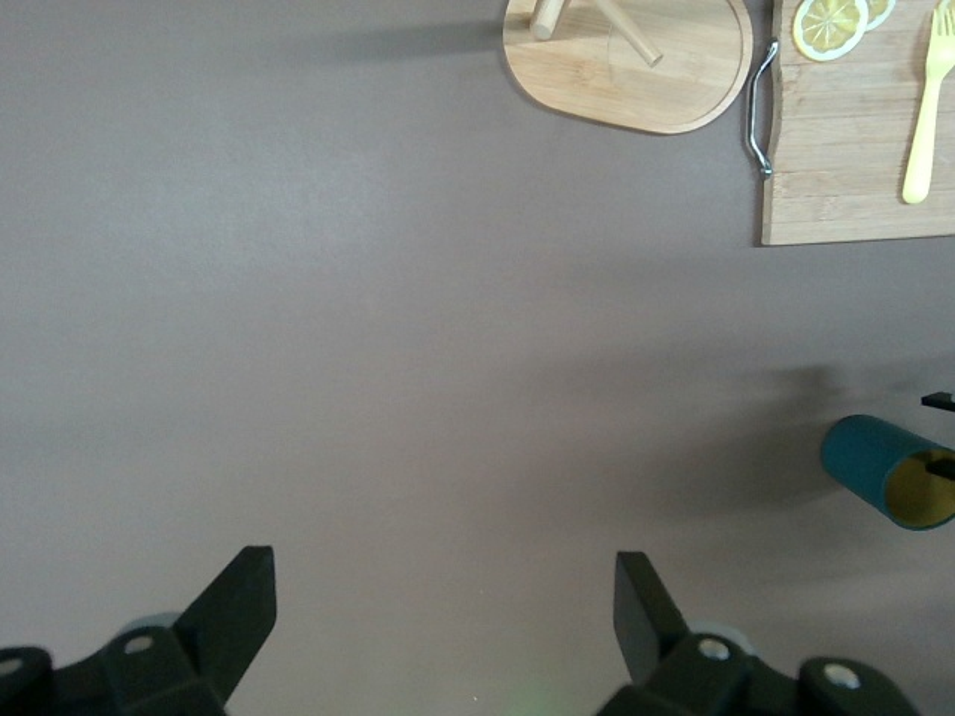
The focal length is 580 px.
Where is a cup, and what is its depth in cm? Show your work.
Position in the image: (879, 463)
Edges: (876, 508), (909, 431)
Span in the image = √((909 − 876)² + (508 − 431)²) = 84 px
Physical span ≈ 8.1 cm
Depth = focal length × physical span / span in the image = 580 × 8.1 / 84 = 55.9 cm
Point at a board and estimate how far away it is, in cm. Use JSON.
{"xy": [852, 148], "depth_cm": 51.8}
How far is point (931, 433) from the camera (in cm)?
60.4
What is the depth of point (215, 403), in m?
0.568
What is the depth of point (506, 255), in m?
0.546
